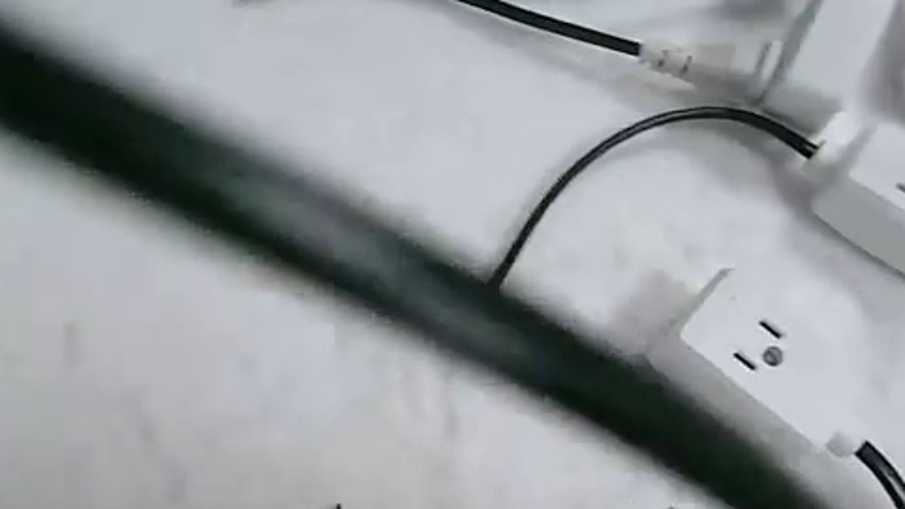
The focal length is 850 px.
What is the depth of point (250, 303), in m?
0.206
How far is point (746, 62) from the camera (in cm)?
23.0
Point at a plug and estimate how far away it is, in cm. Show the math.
Position in the image: (742, 354)
Edges: (687, 310), (859, 444)
Size in the image = √((859 − 687)² + (444 − 310)²) = 218 px
Real size ≈ 5.3 cm
Distance = focal length × real size ÷ size in the image = 850 × 5.3 ÷ 218 = 20.7 cm
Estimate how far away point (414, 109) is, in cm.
22.0
